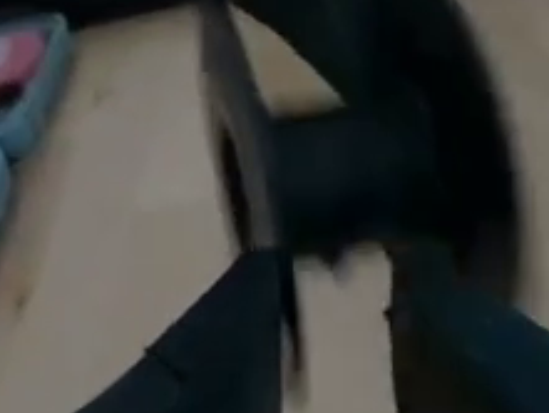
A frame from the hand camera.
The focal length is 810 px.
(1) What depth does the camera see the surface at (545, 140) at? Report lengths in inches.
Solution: Approximately 14.3 in.
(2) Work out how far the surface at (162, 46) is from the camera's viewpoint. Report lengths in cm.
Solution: Approximately 50.5 cm.
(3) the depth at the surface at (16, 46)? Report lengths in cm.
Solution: Approximately 50.2 cm.
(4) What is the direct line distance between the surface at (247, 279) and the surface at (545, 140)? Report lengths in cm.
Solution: Approximately 30.0 cm.
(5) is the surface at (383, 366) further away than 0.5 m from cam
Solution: Nope.
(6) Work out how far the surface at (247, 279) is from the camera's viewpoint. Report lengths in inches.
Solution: Approximately 3.7 in.
